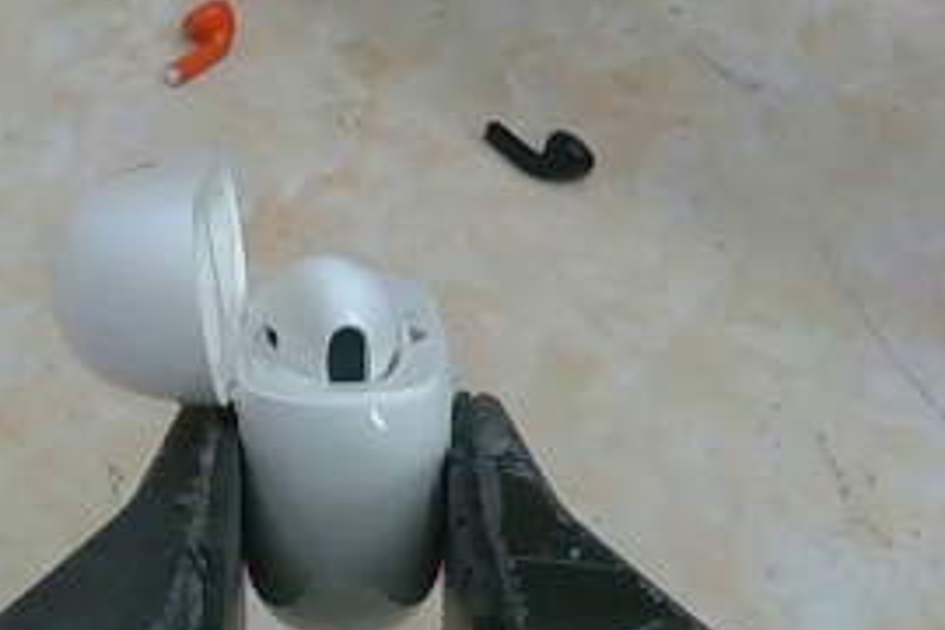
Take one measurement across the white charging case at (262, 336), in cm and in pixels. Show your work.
Real size ≈ 4.6 cm
Opposite edges: (134, 169), (439, 566)
Apparent size = √((439 - 134)² + (566 - 169)²) = 501 px
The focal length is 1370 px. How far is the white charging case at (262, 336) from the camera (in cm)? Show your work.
Distance from the camera = focal length · real size / apparent size = 1370 · 4.6 / 501 = 12.6 cm
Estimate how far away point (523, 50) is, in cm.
42.4
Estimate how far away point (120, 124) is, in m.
0.387
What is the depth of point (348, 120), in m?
0.396
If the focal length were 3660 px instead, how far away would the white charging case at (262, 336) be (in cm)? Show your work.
Distance from the camera = focal length · real size / apparent size = 3660 · 4.6 / 501 = 33.6 cm
